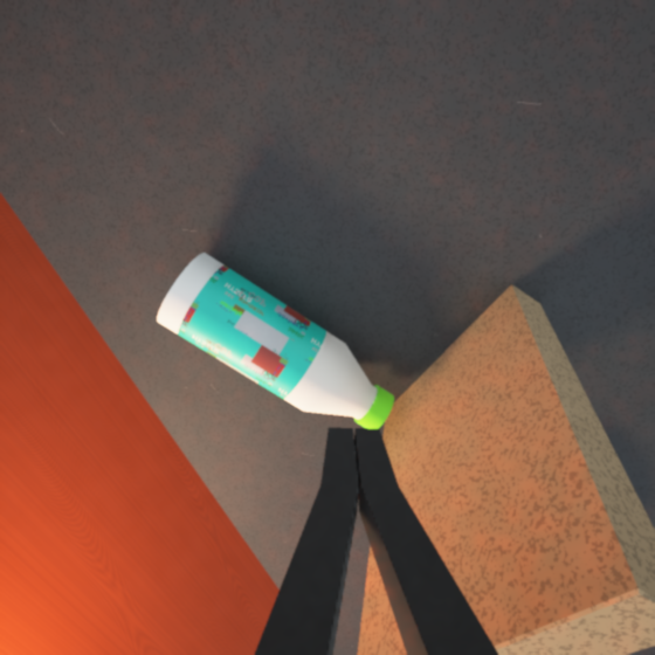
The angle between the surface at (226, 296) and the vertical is 31°.
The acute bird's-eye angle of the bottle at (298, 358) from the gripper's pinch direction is 31°.
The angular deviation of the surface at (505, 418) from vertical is 0°.
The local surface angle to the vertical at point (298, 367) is 60°.
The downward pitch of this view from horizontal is 57°.
